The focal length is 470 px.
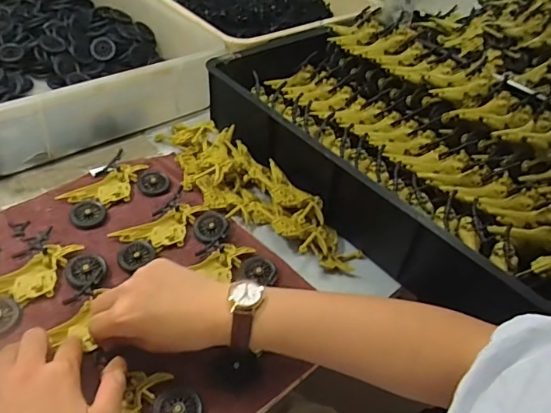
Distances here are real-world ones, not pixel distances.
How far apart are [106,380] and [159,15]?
600 millimetres

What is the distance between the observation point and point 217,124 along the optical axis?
2.094 feet

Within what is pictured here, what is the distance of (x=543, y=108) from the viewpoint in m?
0.574

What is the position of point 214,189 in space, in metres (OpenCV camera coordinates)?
(-0.073, -0.020, 0.564)

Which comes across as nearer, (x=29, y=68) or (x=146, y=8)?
(x=29, y=68)

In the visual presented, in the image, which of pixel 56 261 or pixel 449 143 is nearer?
pixel 56 261

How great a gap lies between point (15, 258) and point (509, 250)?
0.478 m

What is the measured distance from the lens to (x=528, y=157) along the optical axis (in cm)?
57.4

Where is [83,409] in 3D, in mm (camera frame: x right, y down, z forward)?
(-127, 135, 313)

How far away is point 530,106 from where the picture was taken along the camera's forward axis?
597mm

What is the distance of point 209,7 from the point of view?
841 millimetres

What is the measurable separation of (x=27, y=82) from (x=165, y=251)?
15.60 inches

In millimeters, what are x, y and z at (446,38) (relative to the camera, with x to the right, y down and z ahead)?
(271, -267, 752)

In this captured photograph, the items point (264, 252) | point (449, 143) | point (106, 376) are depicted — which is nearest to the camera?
point (106, 376)

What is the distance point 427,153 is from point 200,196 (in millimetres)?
289

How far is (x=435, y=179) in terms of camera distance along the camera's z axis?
55.7 centimetres

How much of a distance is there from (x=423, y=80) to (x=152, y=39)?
17.17 inches

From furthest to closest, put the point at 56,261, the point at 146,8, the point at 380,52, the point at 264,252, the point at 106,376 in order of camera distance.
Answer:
the point at 146,8 > the point at 380,52 > the point at 264,252 > the point at 56,261 > the point at 106,376

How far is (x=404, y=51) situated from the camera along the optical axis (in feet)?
2.215

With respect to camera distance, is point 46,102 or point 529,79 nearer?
point 46,102

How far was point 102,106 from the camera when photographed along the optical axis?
0.589 metres

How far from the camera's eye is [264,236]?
0.539 metres

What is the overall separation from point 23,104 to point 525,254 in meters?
0.578
